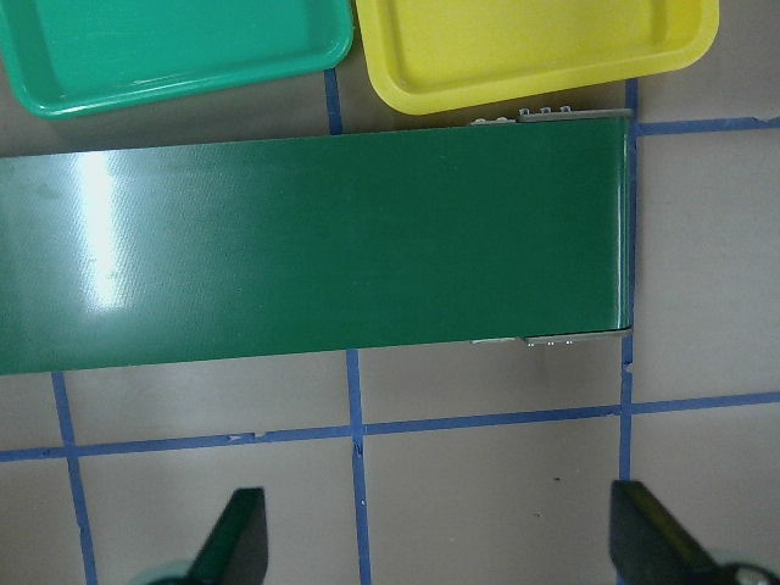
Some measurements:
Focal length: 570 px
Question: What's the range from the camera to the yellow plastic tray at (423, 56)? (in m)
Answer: Close to 0.437 m.

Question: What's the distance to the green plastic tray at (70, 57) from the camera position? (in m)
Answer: About 0.426 m.

